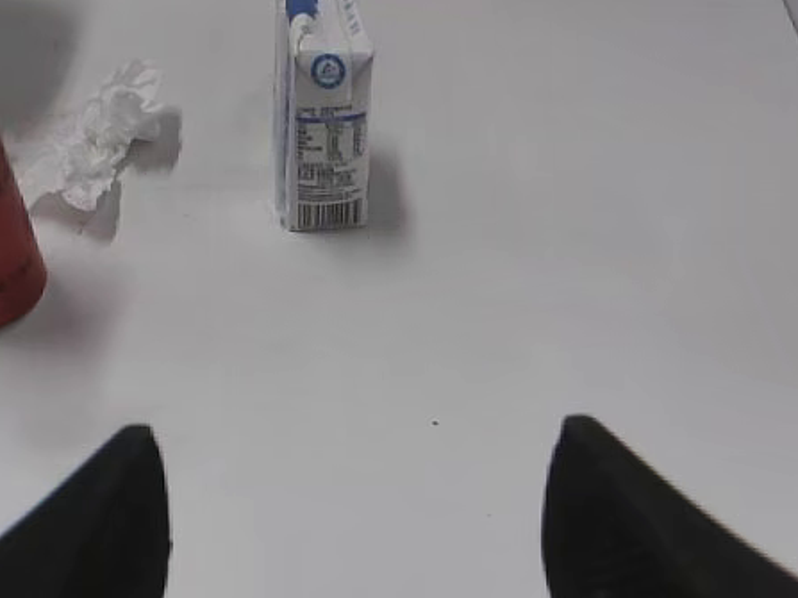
**Question:** Estimate the distance between the fingertips and the milk.
**Answer:** 0.264 metres.

